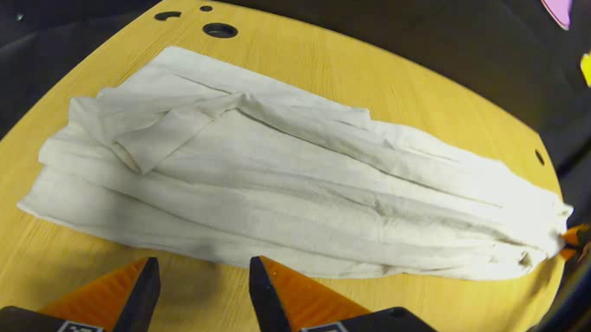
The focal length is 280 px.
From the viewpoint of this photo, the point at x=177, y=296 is 15.7 cm away.
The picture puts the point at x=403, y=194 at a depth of 27.1 cm.
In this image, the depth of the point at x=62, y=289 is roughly 12.2 cm.
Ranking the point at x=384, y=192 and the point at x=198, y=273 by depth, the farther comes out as the point at x=384, y=192.
